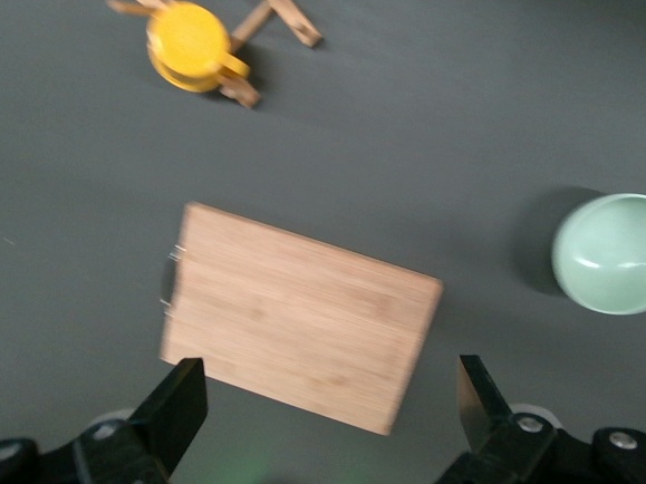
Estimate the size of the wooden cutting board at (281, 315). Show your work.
Physical span: about 33.3 cm
Edges: (176, 281), (415, 359)
Span in pixels = sqrt((415 - 176)^2 + (359 - 281)^2) = 251 px
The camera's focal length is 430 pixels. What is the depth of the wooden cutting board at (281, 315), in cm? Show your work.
Distance = focal length * physical span / span in pixels = 430 * 33.3 / 251 = 57.0 cm
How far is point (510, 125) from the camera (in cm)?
48.7
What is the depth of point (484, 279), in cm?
53.4
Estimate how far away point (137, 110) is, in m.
0.54
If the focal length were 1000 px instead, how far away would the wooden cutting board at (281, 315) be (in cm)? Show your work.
Distance = focal length * physical span / span in pixels = 1000 * 33.3 / 251 = 132.7 cm
